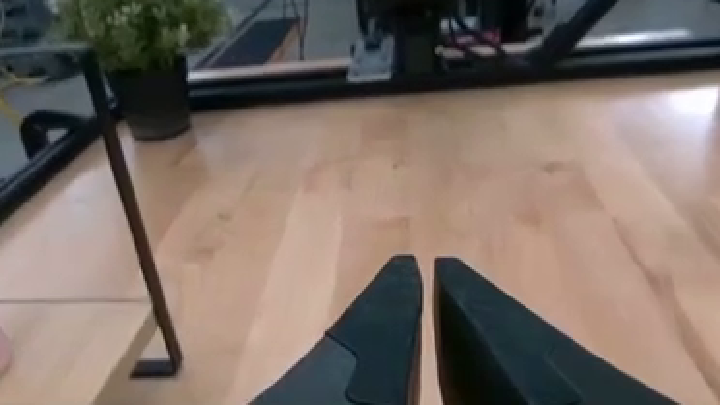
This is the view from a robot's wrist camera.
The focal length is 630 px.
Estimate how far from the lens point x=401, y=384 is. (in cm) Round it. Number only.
6
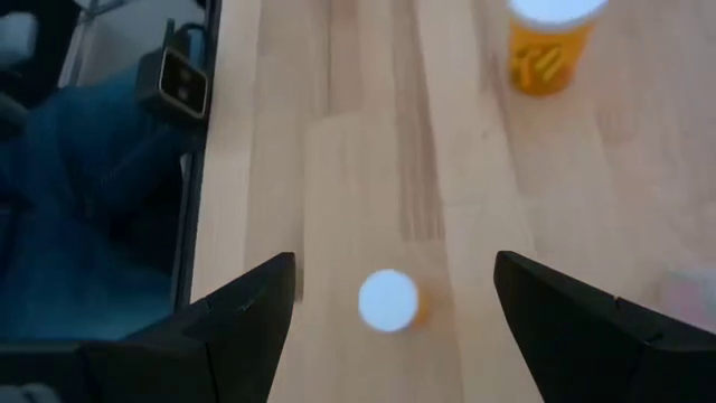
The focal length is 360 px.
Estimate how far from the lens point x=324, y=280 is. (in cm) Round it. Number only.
23
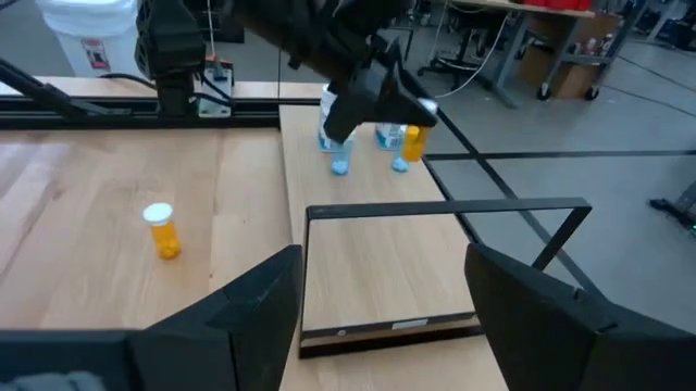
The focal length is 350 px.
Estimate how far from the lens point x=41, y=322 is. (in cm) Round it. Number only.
31
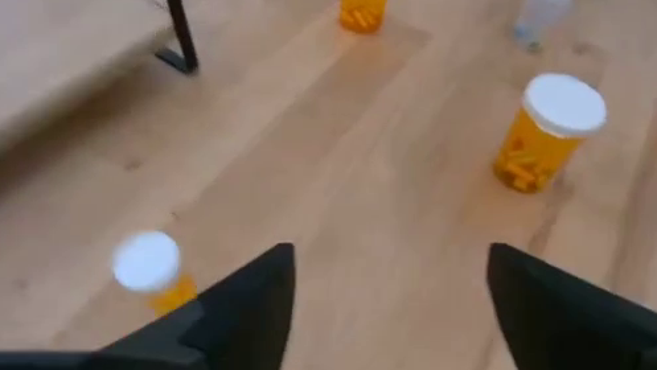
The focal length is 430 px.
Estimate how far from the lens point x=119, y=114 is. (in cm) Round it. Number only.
31
